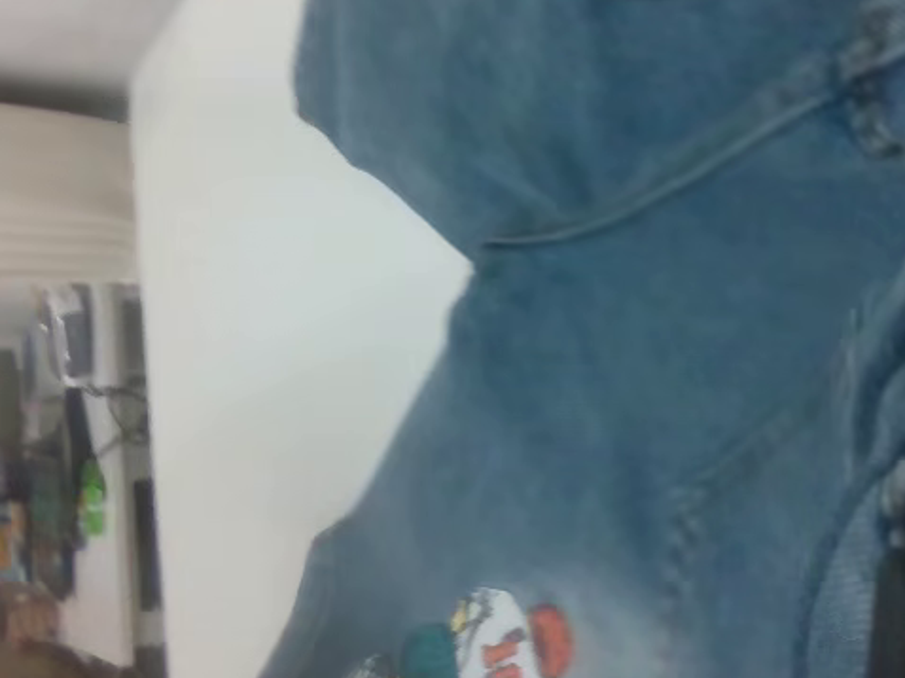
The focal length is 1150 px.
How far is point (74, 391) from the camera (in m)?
1.939
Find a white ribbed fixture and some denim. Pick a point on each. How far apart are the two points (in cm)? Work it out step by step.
White ribbed fixture: at (40, 177), depth ≈ 103.2 cm
Denim: at (780, 139), depth ≈ 27.0 cm
Gap across the image ≈ 51.2 cm
Depth gap = 103.2 - 27.0 = 76.2 cm
Total distance = √(gap across the image² + depth gap²) = √(51.2² + 76.2²) = 91.8 cm
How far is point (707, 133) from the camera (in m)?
0.293
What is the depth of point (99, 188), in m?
1.052
